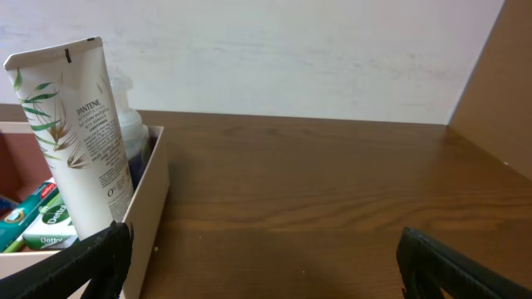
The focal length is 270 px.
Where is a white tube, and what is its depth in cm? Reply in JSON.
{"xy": [56, 74], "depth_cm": 15.8}
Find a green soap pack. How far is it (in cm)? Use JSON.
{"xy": [51, 233], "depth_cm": 26.1}
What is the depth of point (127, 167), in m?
0.230
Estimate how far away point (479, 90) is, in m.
0.603
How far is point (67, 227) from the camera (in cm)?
26.8
